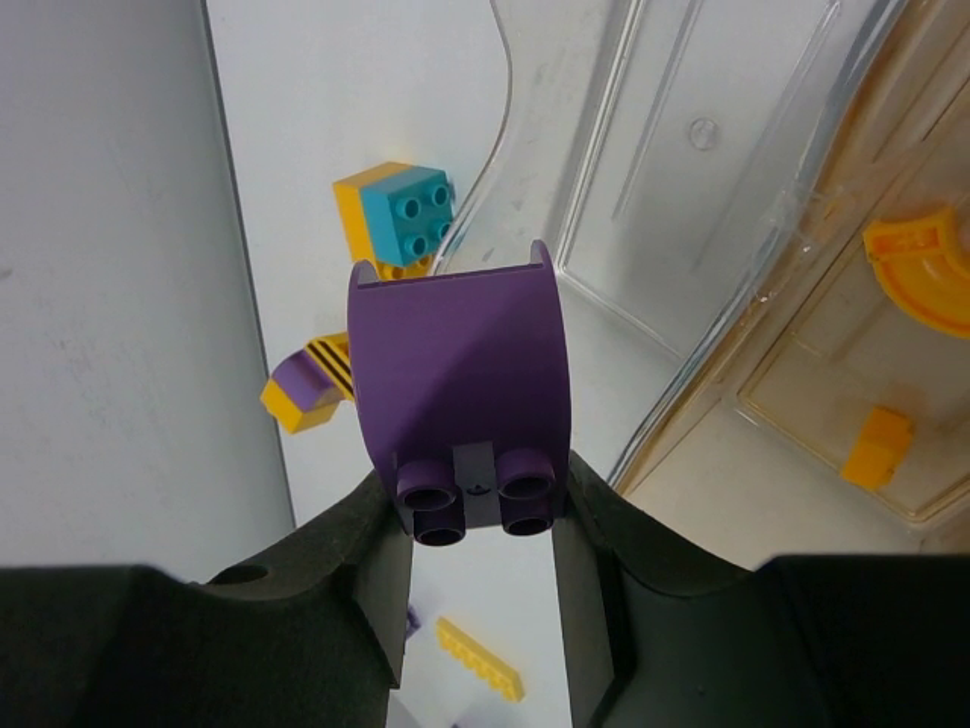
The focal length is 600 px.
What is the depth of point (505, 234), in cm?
24.1
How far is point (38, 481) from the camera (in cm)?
51.6
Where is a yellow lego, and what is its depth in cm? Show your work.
Position in the image: (456, 643)
Edges: (437, 626), (523, 695)
Apparent size = √((523 - 437)² + (695 - 626)²) = 110 px
Real size ≈ 9.7 cm
Depth = focal length × real size / apparent size = 600 × 9.7 / 110 = 52.9 cm
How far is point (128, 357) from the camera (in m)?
0.501
